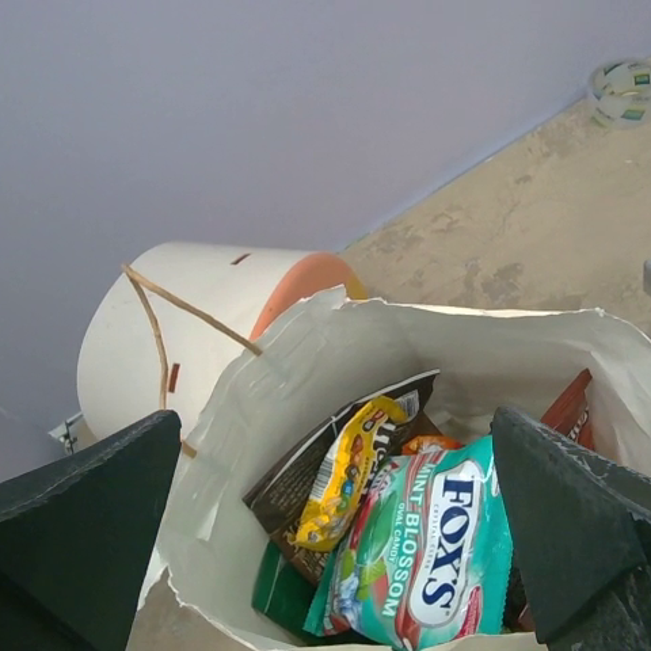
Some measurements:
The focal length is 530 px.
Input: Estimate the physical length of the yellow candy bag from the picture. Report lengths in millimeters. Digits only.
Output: 118
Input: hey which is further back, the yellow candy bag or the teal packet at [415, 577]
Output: yellow candy bag
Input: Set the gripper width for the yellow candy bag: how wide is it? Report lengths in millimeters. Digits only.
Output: 37
